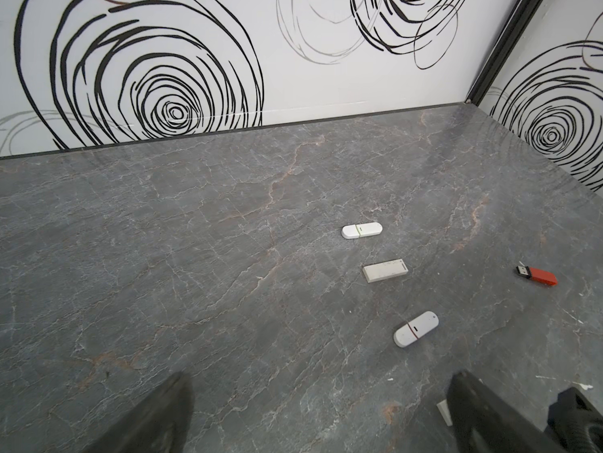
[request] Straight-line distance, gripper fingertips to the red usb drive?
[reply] about 41.2 centimetres
